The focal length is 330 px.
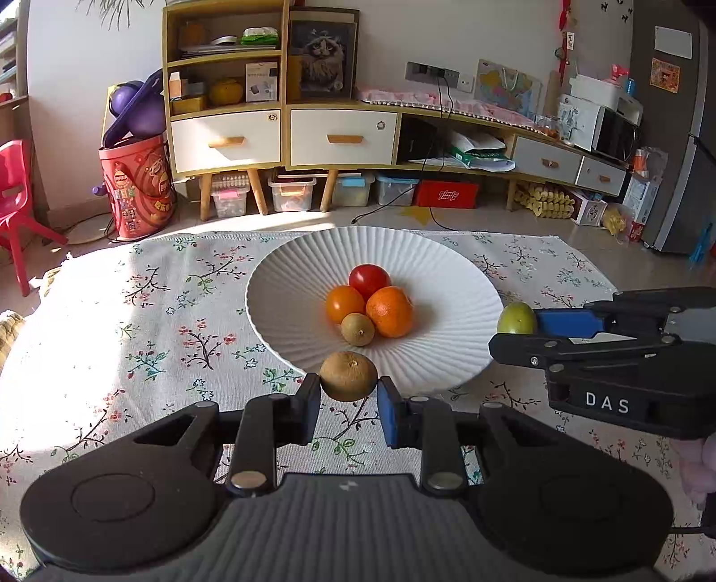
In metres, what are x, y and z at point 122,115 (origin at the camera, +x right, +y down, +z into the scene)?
(-0.713, -0.601, 0.739)

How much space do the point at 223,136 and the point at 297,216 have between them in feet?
1.279

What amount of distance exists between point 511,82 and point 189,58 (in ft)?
4.493

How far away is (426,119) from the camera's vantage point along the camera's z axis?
3.637 ft

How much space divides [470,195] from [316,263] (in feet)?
3.951

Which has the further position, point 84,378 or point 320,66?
point 320,66

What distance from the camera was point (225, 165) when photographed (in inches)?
38.02

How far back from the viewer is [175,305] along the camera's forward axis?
28.4cm

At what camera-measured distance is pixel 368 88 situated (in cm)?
104.7

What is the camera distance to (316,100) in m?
0.978

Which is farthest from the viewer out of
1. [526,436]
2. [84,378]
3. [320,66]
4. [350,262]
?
[320,66]

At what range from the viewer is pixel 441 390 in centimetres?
19.0

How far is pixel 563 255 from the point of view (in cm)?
44.4

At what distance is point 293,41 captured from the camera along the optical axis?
0.912 m

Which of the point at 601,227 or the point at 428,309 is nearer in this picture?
the point at 428,309

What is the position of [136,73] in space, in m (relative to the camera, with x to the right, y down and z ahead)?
(-0.799, -0.879, 0.830)

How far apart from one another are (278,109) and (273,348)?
952mm
